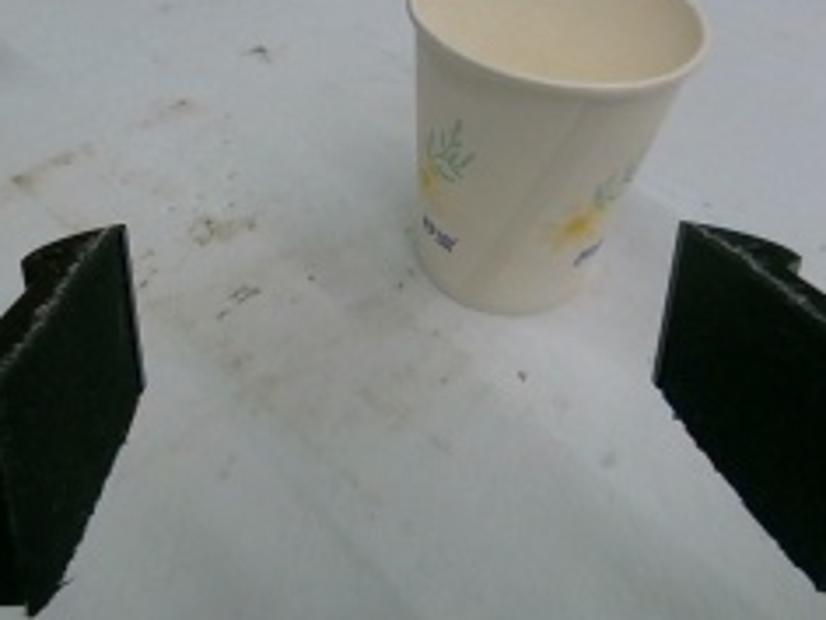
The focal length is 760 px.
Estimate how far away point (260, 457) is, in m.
0.188
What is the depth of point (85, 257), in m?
0.094
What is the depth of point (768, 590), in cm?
16.6
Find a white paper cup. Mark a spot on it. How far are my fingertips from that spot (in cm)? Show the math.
Where the fingertips would meet: pixel (399, 358), depth: about 11.2 cm
White paper cup: pixel (558, 33), depth: about 21.2 cm
Forward = object depth - fingertip depth = 21.2 - 11.2 = 10.0 cm
Right of the fingertips: about 5.2 cm
Down from the fingertips: about -8.5 cm
Total distance = sqrt(forward^2 + right^2 + down^2) = sqrt(10.0^2 + 5.2^2 + (-8.5)^2) = 14.1 cm
